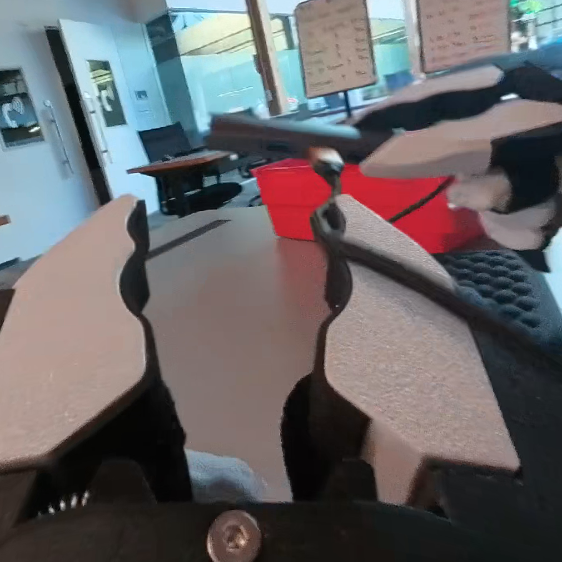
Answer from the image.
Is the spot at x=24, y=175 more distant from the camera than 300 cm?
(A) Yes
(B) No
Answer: A
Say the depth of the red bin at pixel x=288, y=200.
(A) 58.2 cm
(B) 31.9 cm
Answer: A
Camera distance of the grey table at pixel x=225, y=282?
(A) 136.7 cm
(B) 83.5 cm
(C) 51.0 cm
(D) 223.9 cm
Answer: C
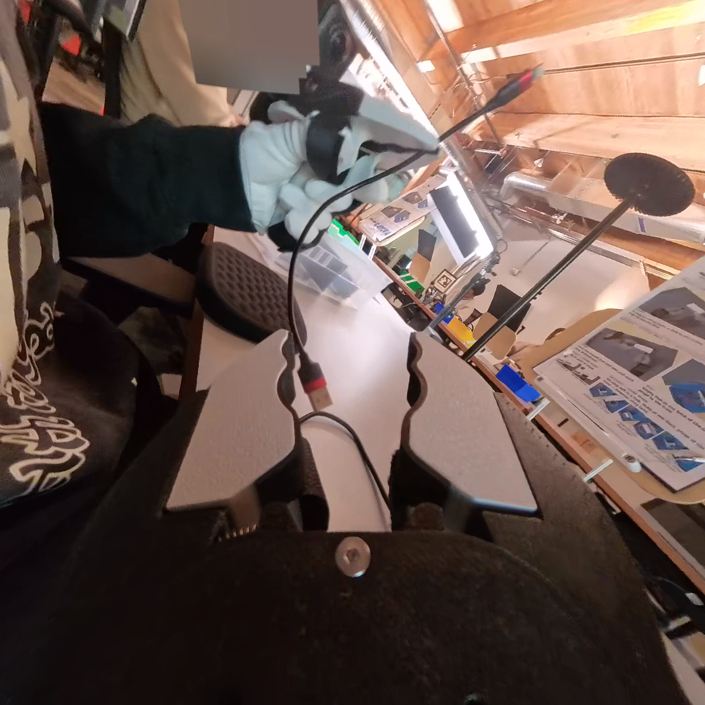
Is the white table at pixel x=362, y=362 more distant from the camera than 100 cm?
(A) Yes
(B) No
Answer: B
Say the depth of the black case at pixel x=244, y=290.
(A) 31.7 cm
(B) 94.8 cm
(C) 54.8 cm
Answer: A
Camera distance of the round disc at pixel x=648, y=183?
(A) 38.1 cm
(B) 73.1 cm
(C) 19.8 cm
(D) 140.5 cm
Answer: D
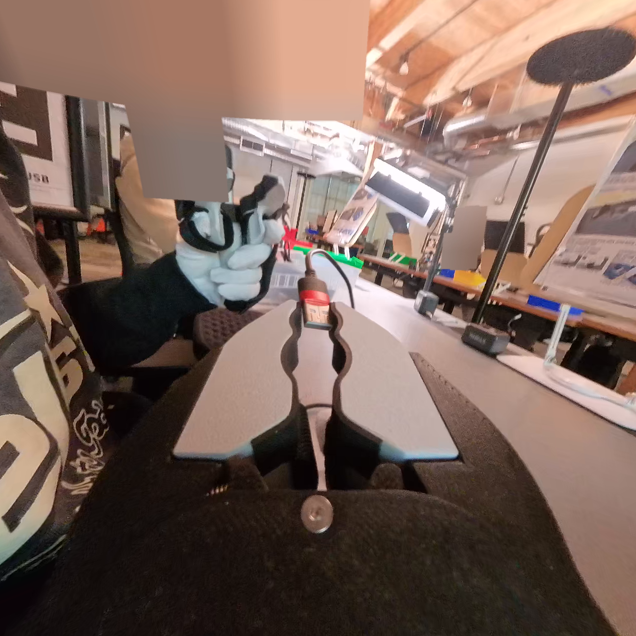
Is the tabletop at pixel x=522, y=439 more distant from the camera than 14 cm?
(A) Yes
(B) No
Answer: A
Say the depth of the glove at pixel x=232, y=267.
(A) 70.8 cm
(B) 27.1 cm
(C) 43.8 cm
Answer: B
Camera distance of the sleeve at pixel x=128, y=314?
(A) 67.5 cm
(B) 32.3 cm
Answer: B
